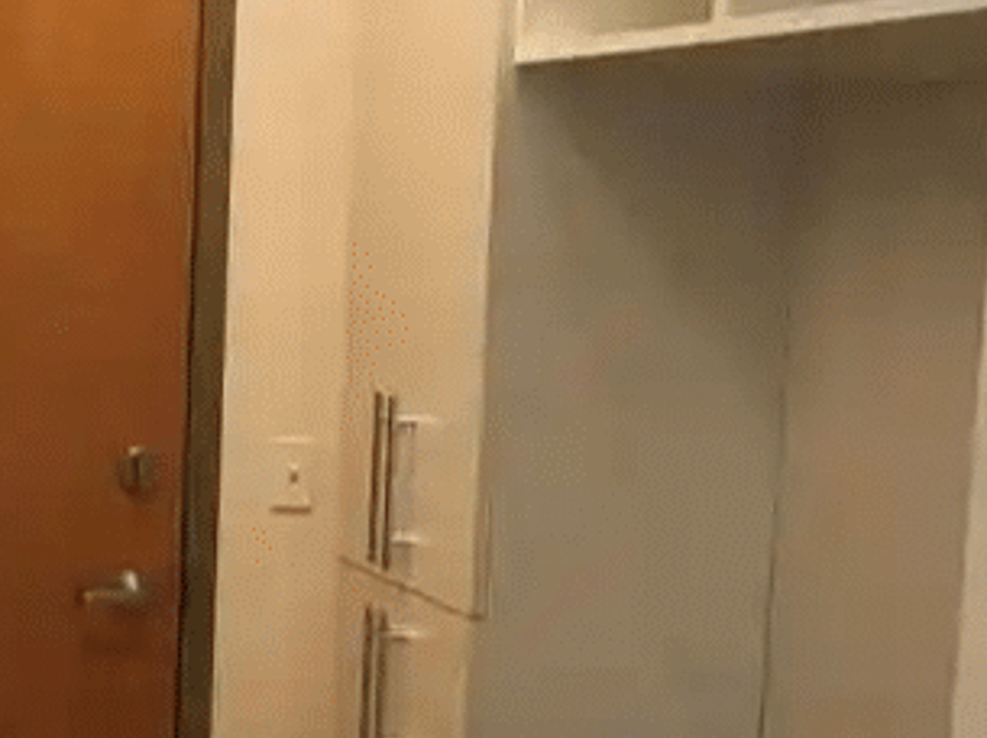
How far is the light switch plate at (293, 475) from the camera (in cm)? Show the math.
Edge pixels: (290, 435), (290, 515)
Real size ~ 12.5 cm
Size in the image = 515 - 435 = 80 px
Focal length ~ 2700 px
Distance = focal length * real size / size in the image = 2700 * 12.5 / 80 = 421.9 cm
